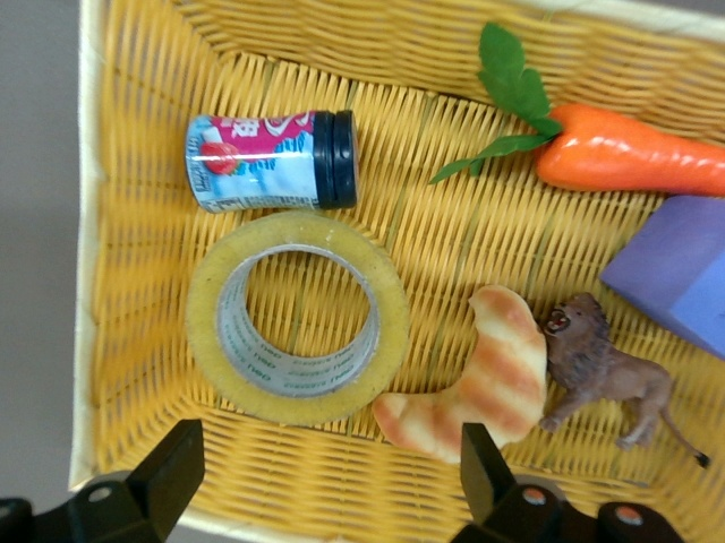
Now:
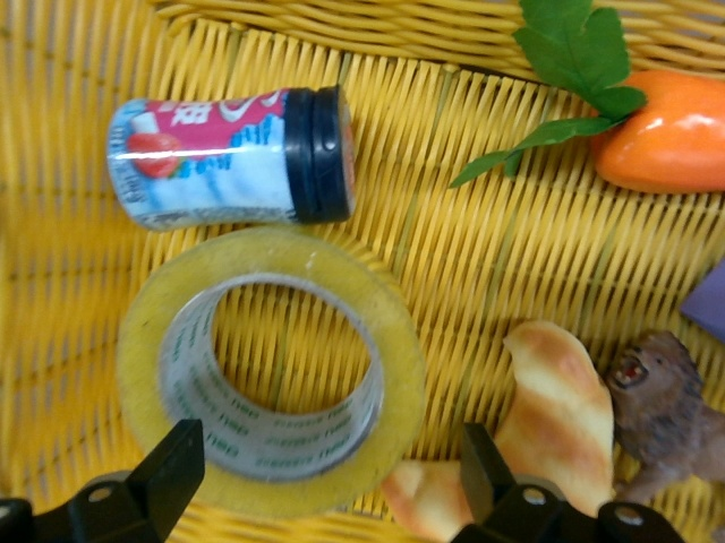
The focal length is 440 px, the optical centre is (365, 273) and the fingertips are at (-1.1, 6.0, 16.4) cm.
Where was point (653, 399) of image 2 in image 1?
[573, 341]
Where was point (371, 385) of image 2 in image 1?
[369, 328]
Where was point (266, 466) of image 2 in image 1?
[292, 387]
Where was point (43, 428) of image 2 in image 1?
[121, 360]
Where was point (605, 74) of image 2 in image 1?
[536, 108]
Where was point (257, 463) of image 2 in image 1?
[285, 385]
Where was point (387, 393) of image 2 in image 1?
[382, 331]
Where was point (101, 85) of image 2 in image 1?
[171, 103]
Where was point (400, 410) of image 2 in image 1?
[391, 344]
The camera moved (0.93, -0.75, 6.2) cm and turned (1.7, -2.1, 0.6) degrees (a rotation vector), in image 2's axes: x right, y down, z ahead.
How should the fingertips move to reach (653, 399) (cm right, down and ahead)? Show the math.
In image 1: (573, 341)
Lens distortion: small
With the camera's turn undone = (573, 341) rotated by (-1.7, 2.1, -0.6) degrees = (595, 353)
Shift in x = 595 - 653 = -58 px
Pixels from centre = 595 - 365 = 230 px
Depth = (focal length * move right - pixels from centre * move ahead) / shift = (440 * 0.93 - 230 * 6.2) / (-58) = (409.2 - 1426) / (-58) = -1016.8 / (-58) = 17.5 cm
Right of the camera: about 11.6 cm
Down from the camera: about 5.1 cm
From the fingertips = (right, down, depth) - fingertips = (11.6, 5.1, 17.5) - (-1.1, 6.0, 16.4) = (12.7, -0.9, 1.1) cm
Would the fingertips close on that exact spot? no
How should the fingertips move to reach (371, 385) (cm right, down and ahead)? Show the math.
In image 1: (369, 328)
Lens distortion: small
With the camera's turn undone = (369, 328) rotated by (-1.7, 2.1, -0.6) degrees = (386, 341)
Shift in y = 341 - 385 = -44 px
Pixels from centre = 341 - 273 = 68 px
Depth = (focal length * move down - pixels from centre * move ahead) / shift = (440 * (-0.75) - 68 * 6.2) / (-44) = (-330 - 421.6) / (-44) = -751.6 / (-44) = 17.1 cm
Right of the camera = (x - centre x) * depth / focal length = (371 - 365) * 17.1 / 440 = 0.2 cm
Down from the camera = (y - centre y) * depth / focal length = (385 - 273) * 17.1 / 440 = 4.4 cm
From the fingertips = (right, down, depth) - fingertips = (0.2, 4.4, 17.1) - (-1.1, 6.0, 16.4) = (1.3, -1.6, 0.7) cm
Would the fingertips close on that exact spot? maybe
